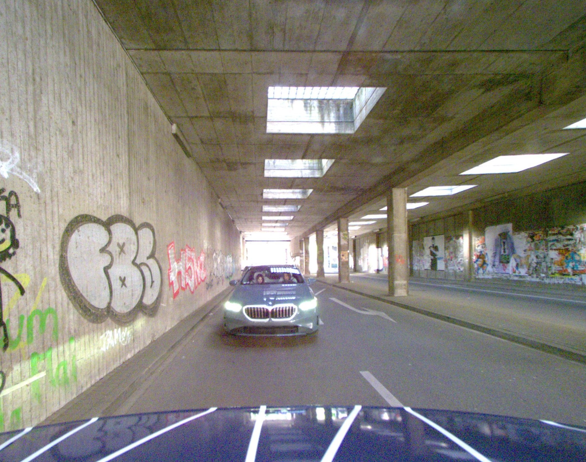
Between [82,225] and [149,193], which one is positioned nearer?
[82,225]

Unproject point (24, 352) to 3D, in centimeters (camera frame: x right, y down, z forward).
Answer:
(-239, 106, 213)

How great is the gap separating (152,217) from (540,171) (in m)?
14.0

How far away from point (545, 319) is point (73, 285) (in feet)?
33.9

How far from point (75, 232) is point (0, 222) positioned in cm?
94

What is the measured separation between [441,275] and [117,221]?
22.7 meters

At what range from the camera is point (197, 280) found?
8.98m

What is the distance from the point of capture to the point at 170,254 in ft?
20.7

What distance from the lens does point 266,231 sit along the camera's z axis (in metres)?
30.1

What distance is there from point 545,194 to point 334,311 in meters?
12.5

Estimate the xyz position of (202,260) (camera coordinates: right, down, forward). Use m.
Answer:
(-3.37, 1.08, 9.85)

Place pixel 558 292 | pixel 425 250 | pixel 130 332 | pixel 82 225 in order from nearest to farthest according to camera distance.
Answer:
pixel 82 225
pixel 130 332
pixel 558 292
pixel 425 250

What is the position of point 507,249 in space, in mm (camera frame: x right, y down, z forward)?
(11412, 1140, 16532)

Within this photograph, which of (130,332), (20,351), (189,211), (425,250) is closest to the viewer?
(20,351)

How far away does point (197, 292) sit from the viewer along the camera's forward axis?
8.90 metres

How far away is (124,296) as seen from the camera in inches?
157

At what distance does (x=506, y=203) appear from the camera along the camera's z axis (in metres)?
16.7

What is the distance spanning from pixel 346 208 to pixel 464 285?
333 inches

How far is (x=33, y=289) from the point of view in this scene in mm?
2320

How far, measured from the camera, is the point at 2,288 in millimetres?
2023

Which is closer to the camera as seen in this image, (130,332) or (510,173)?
(130,332)

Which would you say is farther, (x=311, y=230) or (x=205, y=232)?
(x=311, y=230)

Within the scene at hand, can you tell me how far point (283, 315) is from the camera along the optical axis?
486 centimetres
